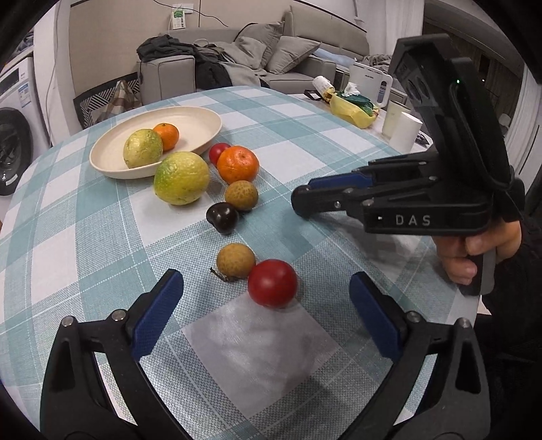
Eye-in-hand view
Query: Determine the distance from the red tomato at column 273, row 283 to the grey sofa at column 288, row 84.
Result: 1.386 m
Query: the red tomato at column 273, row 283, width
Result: 0.030 m
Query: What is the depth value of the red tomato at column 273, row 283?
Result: 0.115 m
